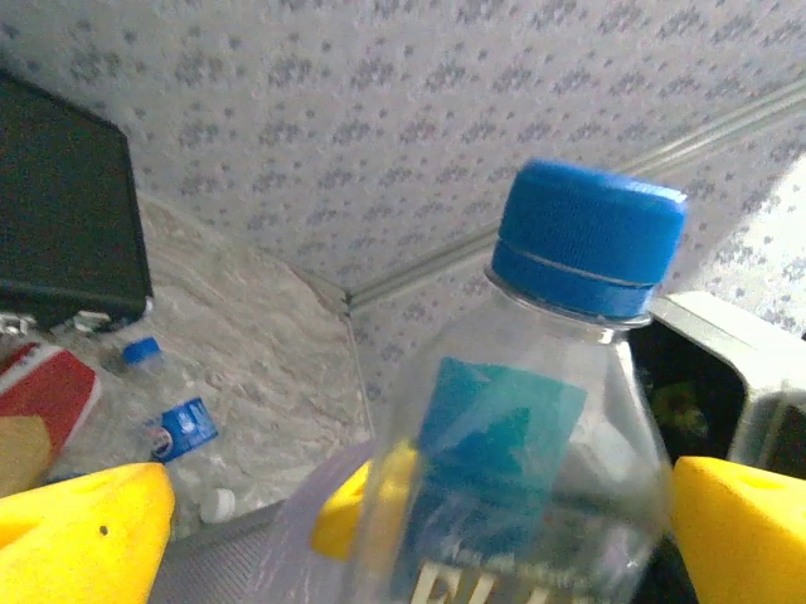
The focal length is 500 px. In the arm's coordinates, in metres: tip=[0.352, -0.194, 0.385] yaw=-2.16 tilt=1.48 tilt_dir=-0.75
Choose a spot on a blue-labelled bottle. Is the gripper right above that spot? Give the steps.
Blue-labelled bottle: at (519, 483)
Where the gripper would land: (416, 488)
Offset right in the image ≈ 0.001 m
Offset up in the image ≈ -0.004 m
Image right, in the arm's axes = (cos(yaw), sin(yaw)) = (cos(-2.16), sin(-2.16)) = (-0.556, -0.831)
Image up, in the arm's axes = (-sin(yaw), cos(yaw)) = (0.831, -0.556)
Move = offset right · image right + offset up · image up = 0.001 · (-0.556, -0.831) + (-0.004) · (0.831, -0.556) = (-0.004, 0.001) m
Target = tip + move = (0.352, -0.194) + (-0.004, 0.001) = (0.348, -0.193) m
Length of the move = √((-0.004)² + 0.001²) = 0.004 m
Lined up (within 0.02 m)? 0.004 < 0.02, so yes
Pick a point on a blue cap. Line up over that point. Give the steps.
Blue cap: at (588, 238)
Where the gripper would land: (416, 488)
Offset right in the image ≈ -0.024 m, after correcting for the viewing angle (in raw pixels, the point is right of the landing spot)
Offset up in the image ≈ 0.016 m
Image right, in the arm's axes = (cos(yaw), sin(yaw)) = (cos(-2.16), sin(-2.16)) = (-0.556, -0.831)
Image up, in the arm's axes = (-sin(yaw), cos(yaw)) = (0.831, -0.556)
Move = offset right · image right + offset up · image up = -0.024 · (-0.556, -0.831) + 0.016 · (0.831, -0.556) = (0.027, 0.011) m
Target = tip + move = (0.352, -0.194) + (0.027, 0.011) = (0.379, -0.183) m
Length of the move = √(0.027² + 0.011²) = 0.029 m
Lined up before moving (within 0.02 m)? 0.029 ≥ 0.02, so no
